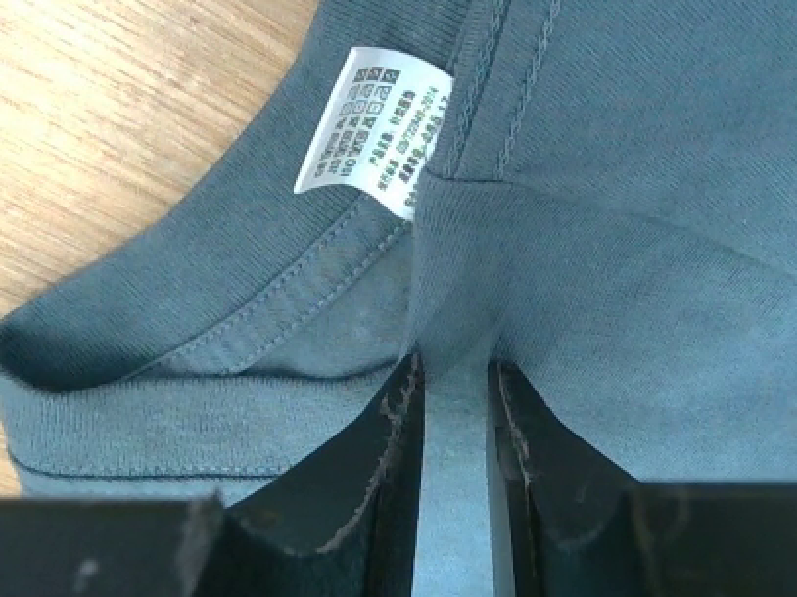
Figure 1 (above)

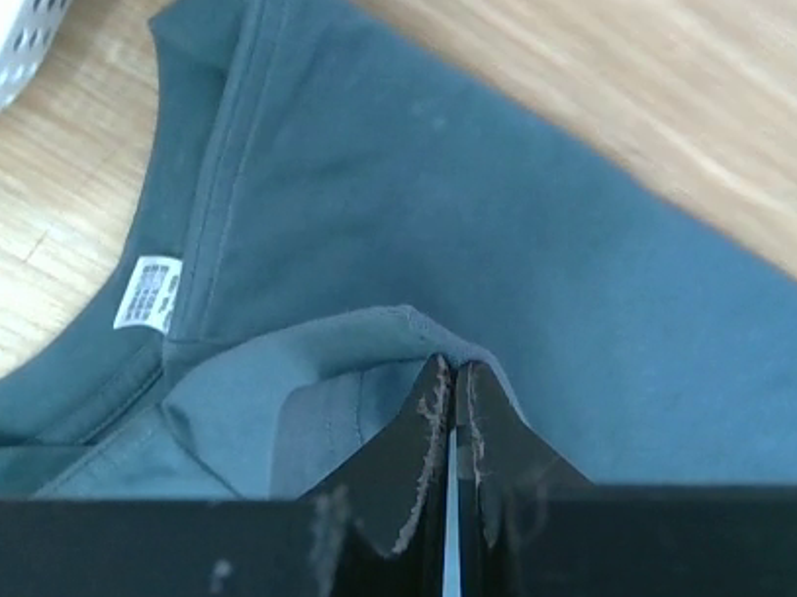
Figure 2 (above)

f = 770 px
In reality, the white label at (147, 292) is 1.4 centimetres wide.
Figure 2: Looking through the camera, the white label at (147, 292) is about 23.8 centimetres away.
